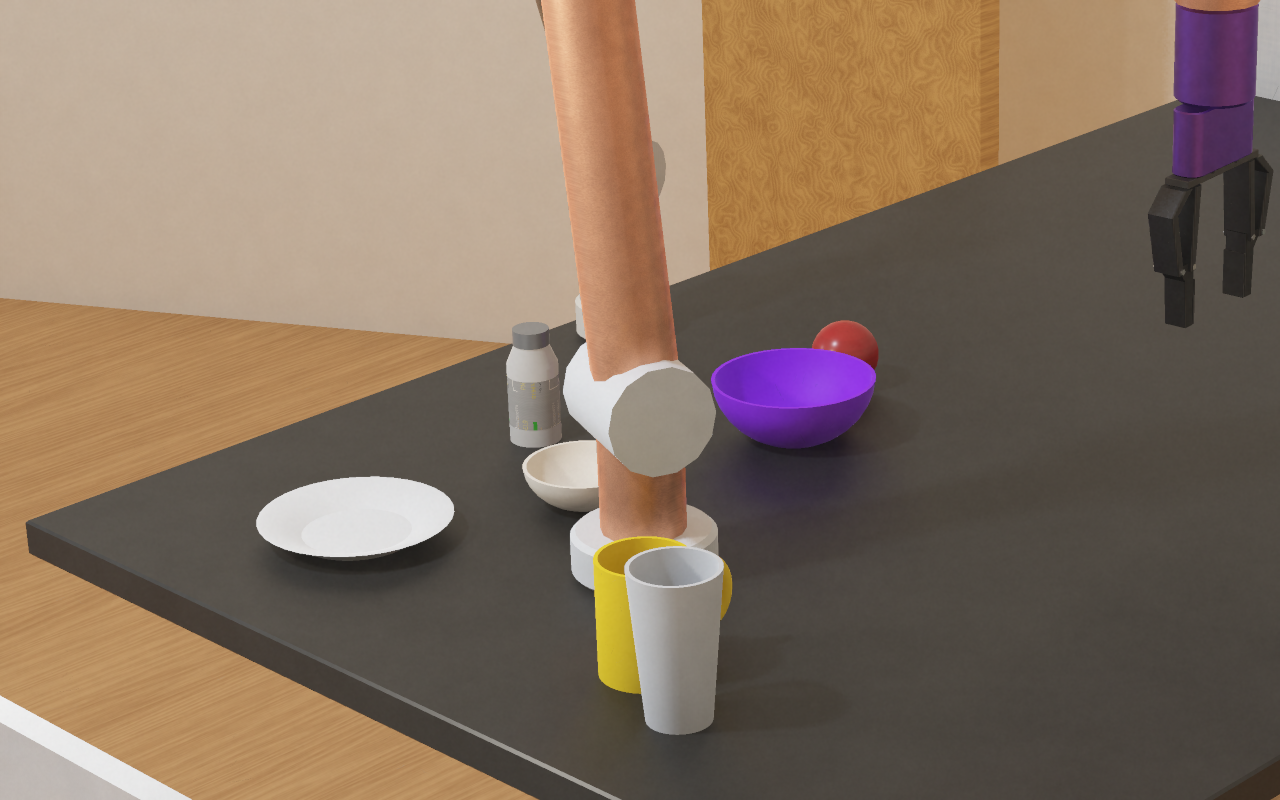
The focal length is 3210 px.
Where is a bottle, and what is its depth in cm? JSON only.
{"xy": [533, 387], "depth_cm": 258.8}
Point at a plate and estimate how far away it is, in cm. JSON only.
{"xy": [355, 517], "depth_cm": 248.0}
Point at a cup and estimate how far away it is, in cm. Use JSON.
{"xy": [676, 634], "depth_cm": 210.1}
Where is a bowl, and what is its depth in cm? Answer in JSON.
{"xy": [793, 395], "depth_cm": 265.2}
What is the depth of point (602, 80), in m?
2.199
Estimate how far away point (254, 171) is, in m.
5.177
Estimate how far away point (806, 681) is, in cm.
220.1
